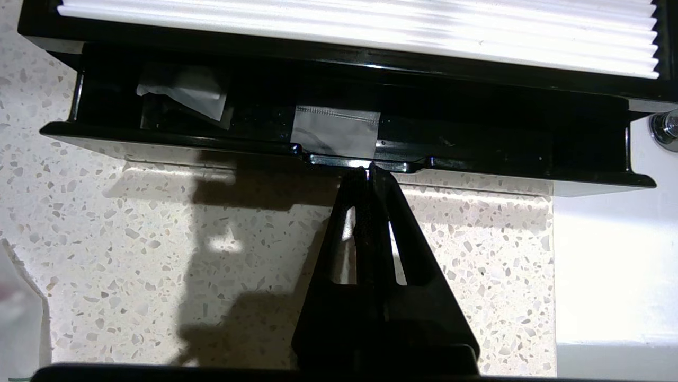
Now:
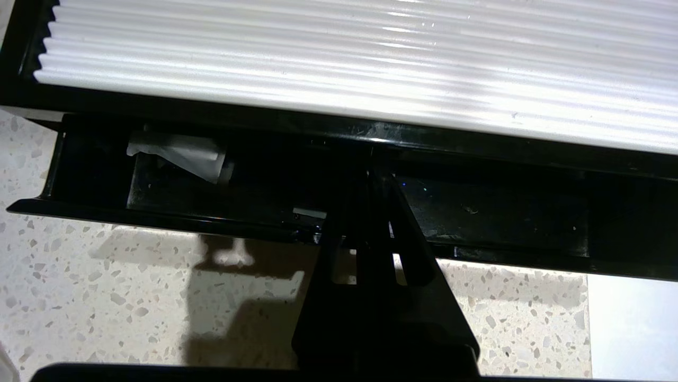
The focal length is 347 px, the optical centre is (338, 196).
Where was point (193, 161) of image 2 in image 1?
[198, 99]
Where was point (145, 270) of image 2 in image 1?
[156, 207]
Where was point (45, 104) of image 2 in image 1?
[68, 34]
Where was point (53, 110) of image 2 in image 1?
[75, 39]
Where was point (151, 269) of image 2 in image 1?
[161, 206]
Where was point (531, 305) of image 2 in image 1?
[503, 231]
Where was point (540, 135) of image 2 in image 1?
[502, 59]
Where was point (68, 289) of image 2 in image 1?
[86, 225]
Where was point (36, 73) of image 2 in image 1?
[59, 8]
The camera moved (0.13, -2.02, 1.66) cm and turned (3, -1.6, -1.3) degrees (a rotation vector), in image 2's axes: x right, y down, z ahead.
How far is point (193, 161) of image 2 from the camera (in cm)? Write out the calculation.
Same point in image 1: (198, 99)
Lens distortion: small
Without the rotation = (198, 99) rotated by (-3, 1.6, 1.3) degrees = (213, 116)
Parallax in y = 116 - 161 = -45 px
Pixels from centre = 116 - 196 = -80 px
Depth = (focal length * move down - pixels from centre * move ahead) / parallax = (347 * (-2.02) - (-80) * 1.66) / (-45) = (-700.94 - (-132.8)) / (-45) = -568.14 / (-45) = 12.6 cm
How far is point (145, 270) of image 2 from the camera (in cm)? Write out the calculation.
Same point in image 1: (156, 207)
Lens distortion: small
Without the rotation = (156, 207) rotated by (-3, 1.6, 1.3) degrees = (167, 221)
Parallax in y = 221 - 270 = -49 px
Pixels from centre = 221 - 196 = 25 px
Depth = (focal length * move down - pixels from centre * move ahead) / parallax = (347 * (-2.02) - 25 * 1.66) / (-49) = (-700.94 - 41.5) / (-49) = -742.44 / (-49) = 15.2 cm
